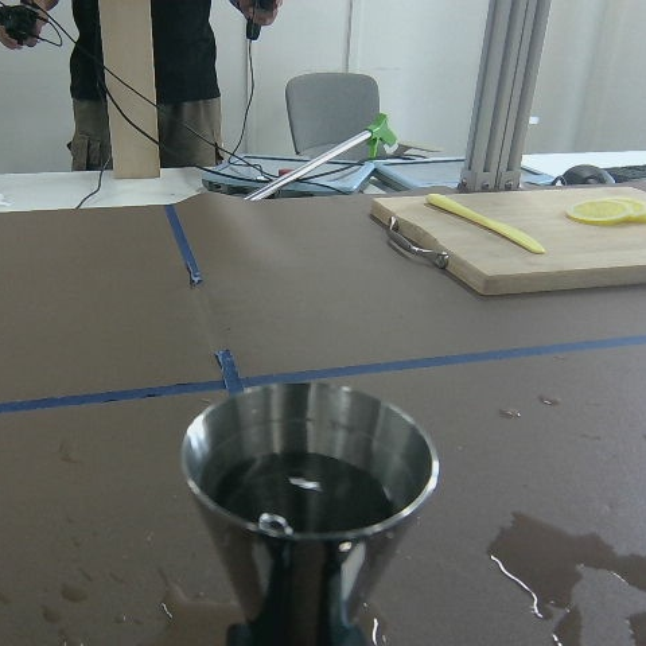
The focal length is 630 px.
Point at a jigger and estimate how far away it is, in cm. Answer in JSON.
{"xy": [310, 477], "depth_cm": 15.3}
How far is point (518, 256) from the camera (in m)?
0.52
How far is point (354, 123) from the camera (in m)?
2.36
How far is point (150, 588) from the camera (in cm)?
23.5
